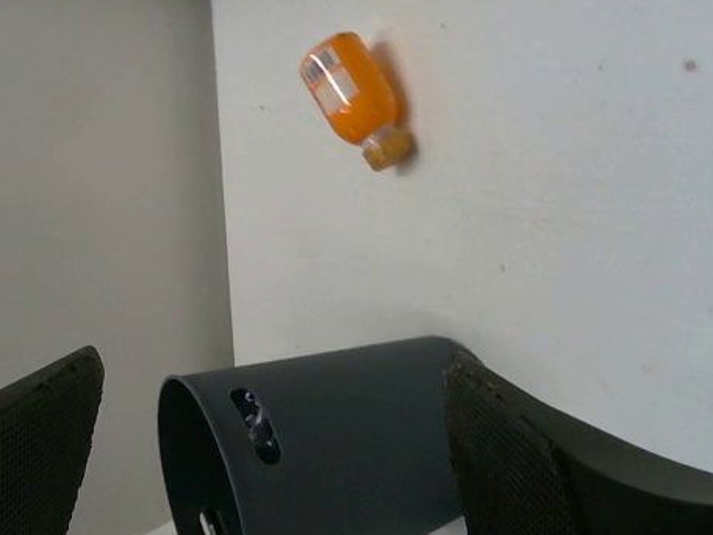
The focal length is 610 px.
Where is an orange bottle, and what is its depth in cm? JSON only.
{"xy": [347, 83], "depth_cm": 53.0}
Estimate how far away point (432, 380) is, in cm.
49.9
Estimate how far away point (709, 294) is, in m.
0.346
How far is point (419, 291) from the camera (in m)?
0.576
